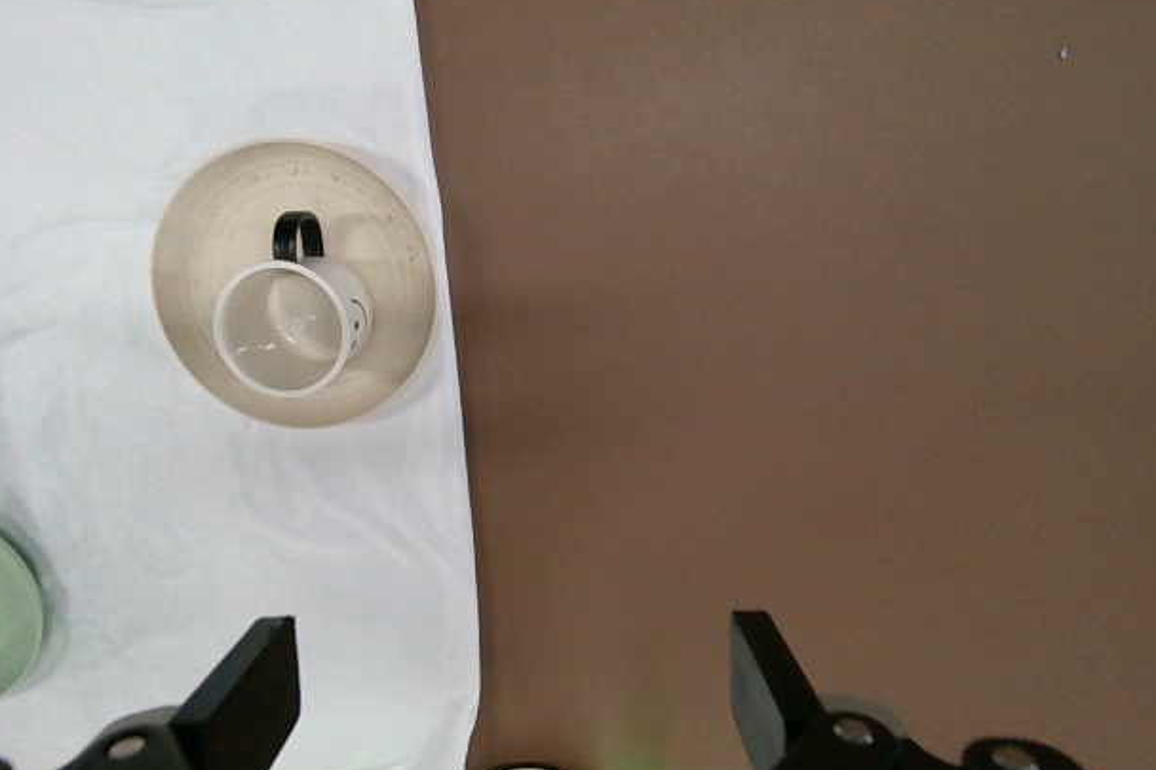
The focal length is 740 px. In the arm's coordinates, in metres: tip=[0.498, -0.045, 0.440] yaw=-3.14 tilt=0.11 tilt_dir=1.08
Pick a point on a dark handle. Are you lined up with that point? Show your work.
Dark handle: at (295, 223)
Spot straight below the gripper: (572, 317)
Gap right in the picture ≈ -0.194 m
Gap up in the picture ≈ 0.078 m
Picture right, in the arm's axes = (cos(yaw), sin(yaw)) = (cos(-3.14), sin(-3.14)) = (-1.000, -0.002)
Picture up, in the arm's axes = (-sin(yaw), cos(yaw)) = (0.002, -1.000)
Move = gap right * picture right + gap up * picture up = -0.194 * (-1.000, -0.002) + 0.078 * (0.002, -1.000) = (0.194, -0.078) m
Target = tip + move = (0.498, -0.045) + (0.194, -0.078) = (0.692, -0.123) m
Distance to move = sqrt(0.194^2 + (-0.078)^2) = 0.209 m
Lined up (within 0.02 m)? 0.209 >= 0.02, so no
